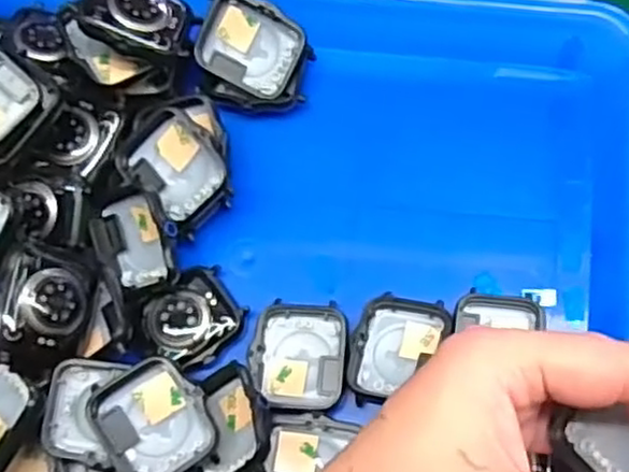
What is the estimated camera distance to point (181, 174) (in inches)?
12.79

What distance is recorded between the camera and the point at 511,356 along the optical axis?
19.3 cm

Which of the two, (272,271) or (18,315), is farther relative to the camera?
(272,271)

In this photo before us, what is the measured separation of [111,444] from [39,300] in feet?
0.197

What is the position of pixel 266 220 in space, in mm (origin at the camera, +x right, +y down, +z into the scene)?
(-20, -6, 330)

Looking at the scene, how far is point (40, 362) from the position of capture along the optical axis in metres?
0.283

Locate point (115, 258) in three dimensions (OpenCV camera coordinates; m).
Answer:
(-0.083, 0.011, 0.325)

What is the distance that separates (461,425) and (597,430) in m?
0.066

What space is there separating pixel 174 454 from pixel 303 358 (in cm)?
6.4

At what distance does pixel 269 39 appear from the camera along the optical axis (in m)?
0.347

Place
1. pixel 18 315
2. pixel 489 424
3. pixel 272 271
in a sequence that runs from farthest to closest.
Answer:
pixel 272 271 → pixel 18 315 → pixel 489 424

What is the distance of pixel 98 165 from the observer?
1.072 ft

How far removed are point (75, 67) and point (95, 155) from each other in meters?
0.043

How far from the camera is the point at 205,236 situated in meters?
0.325

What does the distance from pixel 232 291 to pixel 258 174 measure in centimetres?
5.6

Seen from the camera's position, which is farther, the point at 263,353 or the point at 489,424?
the point at 263,353

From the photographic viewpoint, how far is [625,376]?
0.188m

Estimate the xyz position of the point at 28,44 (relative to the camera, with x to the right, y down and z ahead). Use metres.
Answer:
(-0.121, -0.080, 0.344)

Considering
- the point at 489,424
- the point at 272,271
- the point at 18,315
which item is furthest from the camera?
the point at 272,271

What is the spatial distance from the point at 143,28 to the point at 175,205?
76 millimetres

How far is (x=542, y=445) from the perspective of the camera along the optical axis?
0.226 metres

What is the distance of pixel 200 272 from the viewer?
318 mm

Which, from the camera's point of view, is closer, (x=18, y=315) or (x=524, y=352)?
(x=524, y=352)
